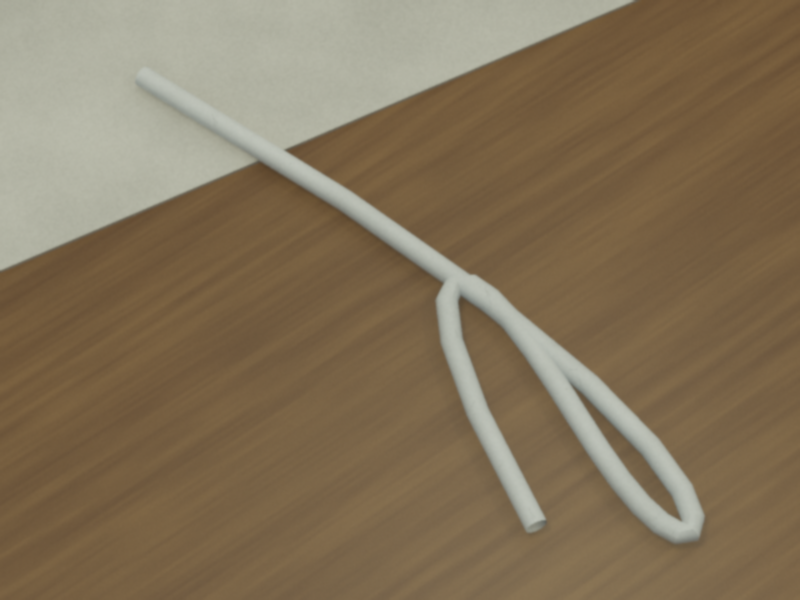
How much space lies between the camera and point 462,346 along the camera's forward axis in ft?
1.65

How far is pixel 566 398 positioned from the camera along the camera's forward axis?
0.50 metres

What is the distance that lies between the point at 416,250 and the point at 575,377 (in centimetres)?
4.6

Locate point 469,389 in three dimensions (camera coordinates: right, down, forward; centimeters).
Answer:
(1.5, 1.9, 49.8)

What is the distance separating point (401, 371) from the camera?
0.51 m

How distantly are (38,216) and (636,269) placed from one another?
13.3 centimetres

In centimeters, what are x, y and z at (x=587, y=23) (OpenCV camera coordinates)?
(4.4, -6.5, 55.4)

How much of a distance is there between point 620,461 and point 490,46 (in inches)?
4.40

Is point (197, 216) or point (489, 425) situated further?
point (197, 216)

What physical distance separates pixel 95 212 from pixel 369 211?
0.06 metres

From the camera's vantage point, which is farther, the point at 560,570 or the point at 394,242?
the point at 394,242

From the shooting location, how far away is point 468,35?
551mm

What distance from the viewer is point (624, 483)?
0.49m

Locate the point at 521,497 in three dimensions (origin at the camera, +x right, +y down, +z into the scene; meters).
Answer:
(0.025, 0.041, 0.486)

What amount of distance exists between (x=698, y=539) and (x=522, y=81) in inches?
4.79

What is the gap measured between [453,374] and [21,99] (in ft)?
0.40

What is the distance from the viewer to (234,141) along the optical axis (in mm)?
531

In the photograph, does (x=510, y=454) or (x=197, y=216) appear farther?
(x=197, y=216)

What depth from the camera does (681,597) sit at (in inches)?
18.97

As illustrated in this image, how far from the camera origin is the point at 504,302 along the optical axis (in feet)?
1.67

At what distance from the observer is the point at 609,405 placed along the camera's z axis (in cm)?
49.7
